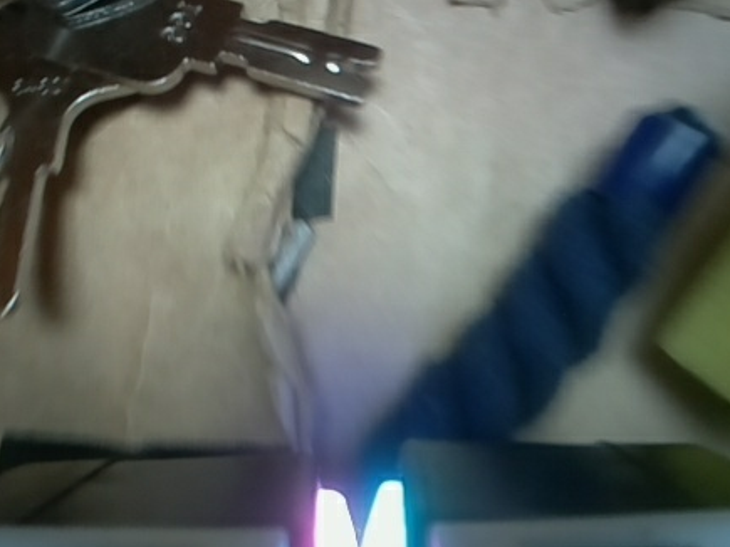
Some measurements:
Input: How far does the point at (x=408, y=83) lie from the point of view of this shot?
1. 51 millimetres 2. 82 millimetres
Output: 2. 82 millimetres
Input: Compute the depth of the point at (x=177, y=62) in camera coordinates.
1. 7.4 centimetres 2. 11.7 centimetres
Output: 1. 7.4 centimetres
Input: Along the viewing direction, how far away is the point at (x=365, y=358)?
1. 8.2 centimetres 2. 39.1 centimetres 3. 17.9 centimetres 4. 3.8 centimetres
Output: 1. 8.2 centimetres
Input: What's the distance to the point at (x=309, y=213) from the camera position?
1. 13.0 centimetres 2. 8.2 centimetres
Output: 2. 8.2 centimetres
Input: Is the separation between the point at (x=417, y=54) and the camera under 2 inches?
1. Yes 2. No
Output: 2. No
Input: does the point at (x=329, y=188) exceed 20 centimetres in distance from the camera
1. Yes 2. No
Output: 2. No
